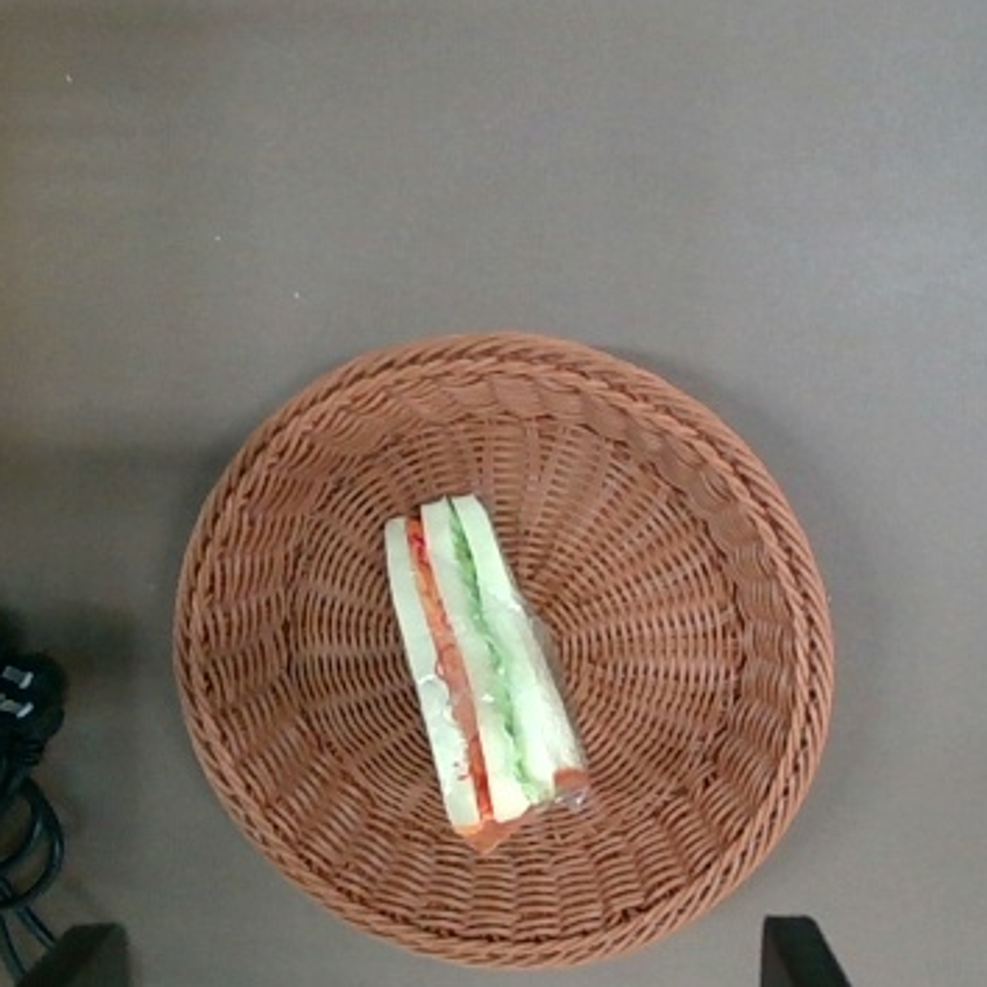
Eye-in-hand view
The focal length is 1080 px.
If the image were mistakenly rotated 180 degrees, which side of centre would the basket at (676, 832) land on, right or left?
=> left
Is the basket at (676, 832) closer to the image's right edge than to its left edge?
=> yes
